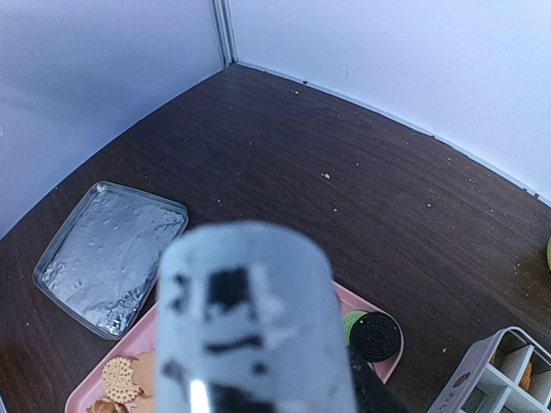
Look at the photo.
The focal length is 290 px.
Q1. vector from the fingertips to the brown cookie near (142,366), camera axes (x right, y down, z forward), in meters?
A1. (-0.129, 0.095, 0.130)

